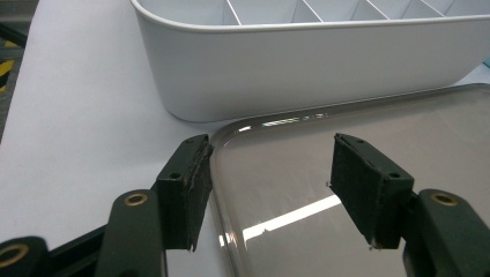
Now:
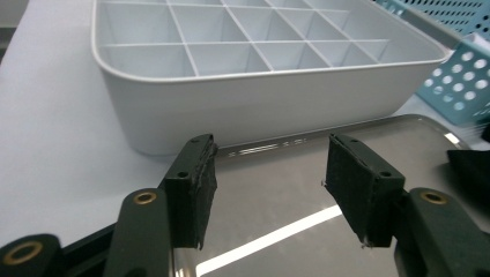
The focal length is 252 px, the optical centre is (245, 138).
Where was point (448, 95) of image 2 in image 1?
out of view
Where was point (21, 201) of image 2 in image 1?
[58, 165]
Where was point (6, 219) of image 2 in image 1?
[45, 183]
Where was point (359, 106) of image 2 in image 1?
[422, 71]
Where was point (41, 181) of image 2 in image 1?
[76, 146]
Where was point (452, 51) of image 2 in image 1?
out of view
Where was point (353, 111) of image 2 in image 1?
[413, 77]
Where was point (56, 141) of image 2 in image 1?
[89, 104]
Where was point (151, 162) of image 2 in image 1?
[189, 128]
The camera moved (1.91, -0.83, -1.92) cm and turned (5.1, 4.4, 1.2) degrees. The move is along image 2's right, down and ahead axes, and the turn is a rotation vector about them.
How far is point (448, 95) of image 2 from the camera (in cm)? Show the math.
Match in image 1: out of view, so can't triangulate
Depth ≈ 29.7 cm
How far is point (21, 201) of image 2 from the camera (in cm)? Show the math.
Match in image 1: (58, 165)
Lens distortion: small
Without the rotation = (58, 165) rotated by (-5.1, -4.4, -1.2) degrees = (24, 195)
Disparity in y = 195 - 201 = -6 px, too small to triangulate
Depth ≈ 15.6 cm
